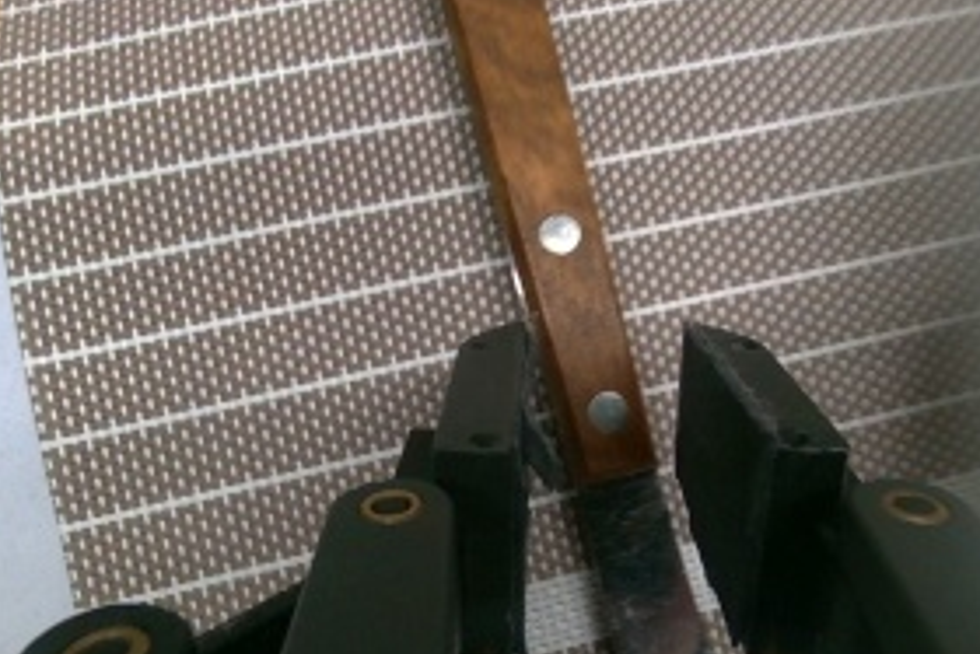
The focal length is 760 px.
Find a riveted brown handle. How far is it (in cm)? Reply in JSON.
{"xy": [509, 36], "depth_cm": 11.0}
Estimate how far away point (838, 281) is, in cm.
12.4
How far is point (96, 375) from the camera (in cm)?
11.6
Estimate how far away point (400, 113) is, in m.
0.123
